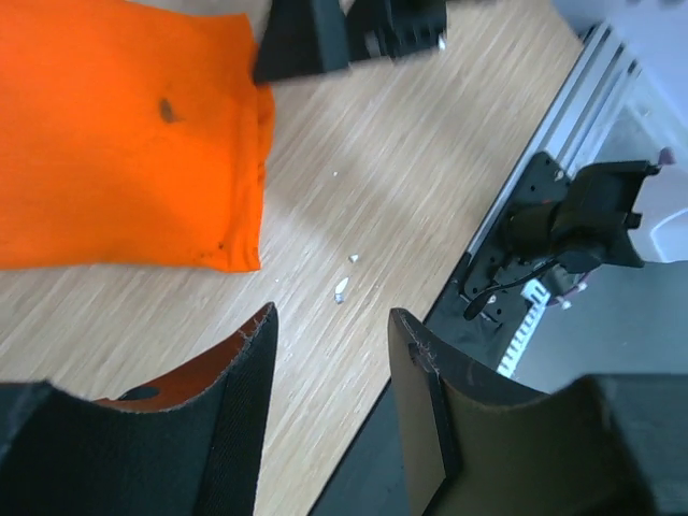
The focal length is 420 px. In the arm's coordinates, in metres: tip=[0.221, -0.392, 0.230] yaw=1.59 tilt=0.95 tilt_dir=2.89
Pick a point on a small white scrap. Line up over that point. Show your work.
Small white scrap: pixel (342, 284)
Where the gripper would land: (244, 288)
Offset right in the image ~ 0.091 m
Offset up in the image ~ 0.001 m
Image right, in the arm's axes = (cos(yaw), sin(yaw)) = (cos(1.59), sin(1.59)) = (-0.019, 1.000)
Image up, in the arm's axes = (-sin(yaw), cos(yaw)) = (-1.000, -0.019)
Move = offset right * image right + offset up * image up = 0.091 * (-0.019, 1.000) + 0.001 * (-1.000, -0.019) = (-0.003, 0.091) m
Target = tip + move = (0.221, -0.392) + (-0.003, 0.091) = (0.218, -0.301) m
Length of the move = sqrt((-0.003)**2 + 0.091**2) = 0.091 m
Lined up before the move (within 0.02 m)? 0.091 >= 0.02, so no
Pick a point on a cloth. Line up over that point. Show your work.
Cloth: pixel (137, 123)
Where the gripper would land: (244, 288)
Offset right in the image ~ -0.083 m
Offset up in the image ~ 0.125 m
Image right, in the arm's axes = (cos(yaw), sin(yaw)) = (cos(1.59), sin(1.59)) = (-0.019, 1.000)
Image up, in the arm's axes = (-sin(yaw), cos(yaw)) = (-1.000, -0.019)
Move = offset right * image right + offset up * image up = -0.083 * (-0.019, 1.000) + 0.125 * (-1.000, -0.019) = (-0.123, -0.085) m
Target = tip + move = (0.221, -0.392) + (-0.123, -0.085) = (0.098, -0.477) m
Length of the move = sqrt((-0.123)**2 + (-0.085)**2) = 0.150 m
Lined up before the move (within 0.02 m)? 0.150 >= 0.02, so no
